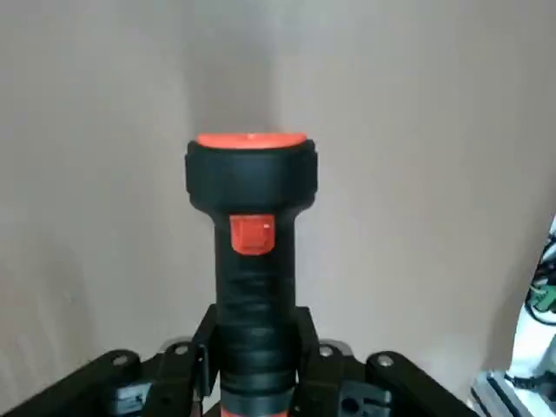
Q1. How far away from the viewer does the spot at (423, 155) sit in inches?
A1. around 12.1 inches

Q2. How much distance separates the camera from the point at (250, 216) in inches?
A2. around 4.3 inches

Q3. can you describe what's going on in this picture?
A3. a black flashlight with orange-red parts is standing upright between the black fingers of a gripper. behind it is a plain, light greyish surface. at the right edge there's a bit of clutter with some dark cables and something green.

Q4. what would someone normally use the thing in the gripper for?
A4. it looks like a flashlight, so it'd be for lighting up dark places.

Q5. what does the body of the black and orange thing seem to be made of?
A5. plastic, maybe with some rubber

